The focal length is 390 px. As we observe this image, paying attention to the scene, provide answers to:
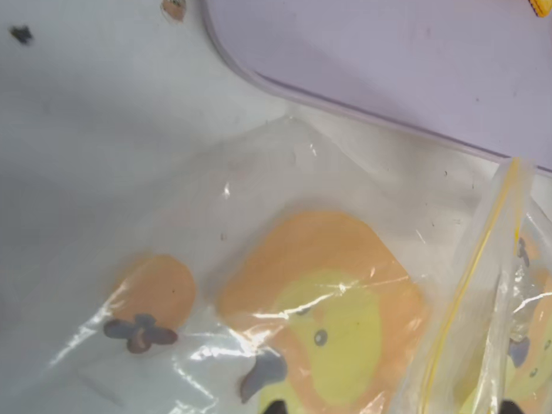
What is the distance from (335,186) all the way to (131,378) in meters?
0.118

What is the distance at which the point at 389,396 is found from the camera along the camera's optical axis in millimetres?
202

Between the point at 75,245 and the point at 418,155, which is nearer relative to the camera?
the point at 75,245

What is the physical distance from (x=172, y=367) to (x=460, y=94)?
0.793 feet

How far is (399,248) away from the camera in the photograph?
226mm

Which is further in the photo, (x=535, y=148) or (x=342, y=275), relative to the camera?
(x=535, y=148)

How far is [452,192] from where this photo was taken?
254 mm

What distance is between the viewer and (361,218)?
0.215 meters

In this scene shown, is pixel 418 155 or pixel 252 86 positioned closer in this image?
pixel 252 86

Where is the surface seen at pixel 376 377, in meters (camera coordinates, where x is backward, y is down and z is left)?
(-0.200, 0.081, -0.053)

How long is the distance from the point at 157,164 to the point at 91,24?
55 millimetres

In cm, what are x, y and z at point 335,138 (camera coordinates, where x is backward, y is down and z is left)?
(-21.3, -3.5, -3.4)

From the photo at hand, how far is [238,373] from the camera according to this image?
0.587 feet

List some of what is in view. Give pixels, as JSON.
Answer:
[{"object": "clear resealable bag", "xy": [325, 332]}]

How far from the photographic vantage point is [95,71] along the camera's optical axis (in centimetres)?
16.6

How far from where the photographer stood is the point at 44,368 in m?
0.152

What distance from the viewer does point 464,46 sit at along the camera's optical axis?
0.900ft

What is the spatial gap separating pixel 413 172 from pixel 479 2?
0.550 feet
